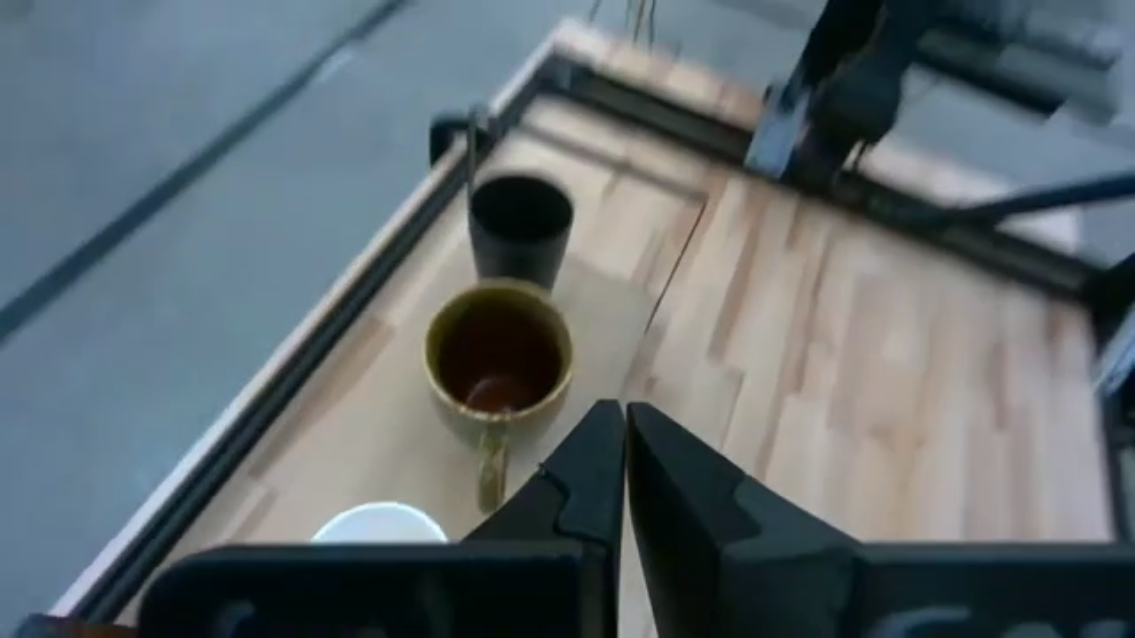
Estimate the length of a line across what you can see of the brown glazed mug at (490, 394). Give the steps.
Actual size ≈ 9.7 cm
Endpoints: (442, 415), (571, 360)
Apparent size = √((571 - 442)² + (415 - 360)²) = 140 px
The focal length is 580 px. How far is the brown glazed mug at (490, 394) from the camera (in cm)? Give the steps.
Depth = focal length · actual size / apparent size = 580 · 9.7 / 140 = 40.2 cm
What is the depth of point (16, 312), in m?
1.472
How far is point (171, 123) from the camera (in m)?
1.921
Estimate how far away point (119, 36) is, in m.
2.159
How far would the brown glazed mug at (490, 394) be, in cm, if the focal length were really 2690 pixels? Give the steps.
Depth = focal length · actual size / apparent size = 2690 · 9.7 / 140 = 186.4 cm
